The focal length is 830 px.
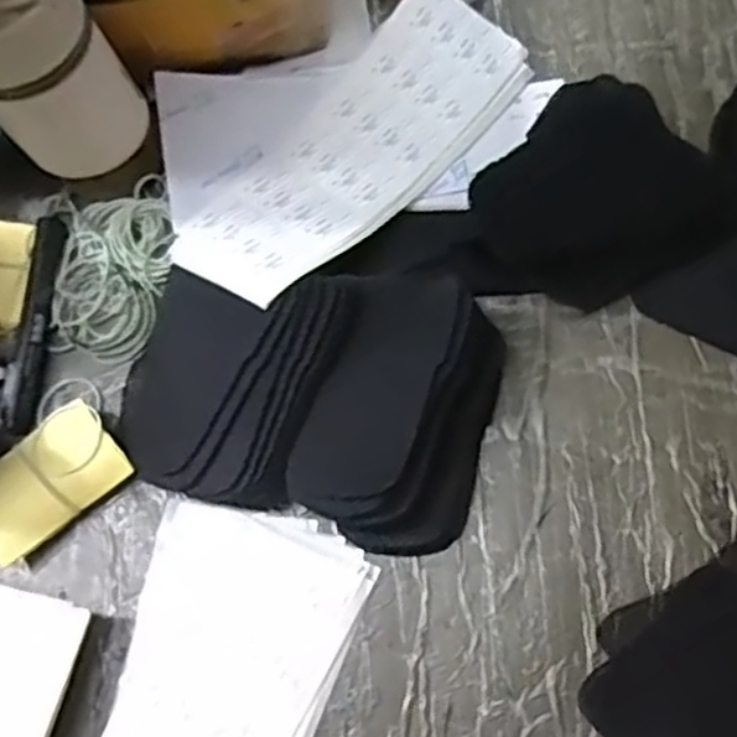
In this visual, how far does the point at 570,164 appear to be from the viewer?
20.91 inches

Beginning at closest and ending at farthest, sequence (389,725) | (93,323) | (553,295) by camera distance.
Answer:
(389,725) < (553,295) < (93,323)

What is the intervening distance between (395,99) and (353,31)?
0.220ft

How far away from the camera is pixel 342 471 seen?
0.479 meters

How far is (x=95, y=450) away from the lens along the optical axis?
0.543m

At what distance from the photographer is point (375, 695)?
0.472 m

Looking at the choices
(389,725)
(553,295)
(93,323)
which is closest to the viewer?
(389,725)

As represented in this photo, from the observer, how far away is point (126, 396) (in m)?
0.563

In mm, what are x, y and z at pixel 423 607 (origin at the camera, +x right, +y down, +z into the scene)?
(33, 143, 484)

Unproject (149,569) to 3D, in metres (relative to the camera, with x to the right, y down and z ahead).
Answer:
(-0.131, 0.124, 0.526)

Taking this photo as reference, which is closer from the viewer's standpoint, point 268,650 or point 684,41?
point 268,650

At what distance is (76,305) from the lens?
588mm

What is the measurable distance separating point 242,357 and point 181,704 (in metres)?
0.205

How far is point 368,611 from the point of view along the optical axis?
489 millimetres

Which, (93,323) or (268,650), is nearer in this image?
(268,650)

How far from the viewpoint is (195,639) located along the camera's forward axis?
50.3 cm

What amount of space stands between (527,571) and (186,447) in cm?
21.9

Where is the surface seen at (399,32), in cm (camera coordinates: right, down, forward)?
(2.5, -23.5, 60.8)

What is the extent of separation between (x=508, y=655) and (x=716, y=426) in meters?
0.191

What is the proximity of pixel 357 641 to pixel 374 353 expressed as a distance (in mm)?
171

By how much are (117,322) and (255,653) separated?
9.33 inches

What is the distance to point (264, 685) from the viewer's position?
1.575 ft

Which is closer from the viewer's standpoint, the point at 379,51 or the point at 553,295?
the point at 553,295
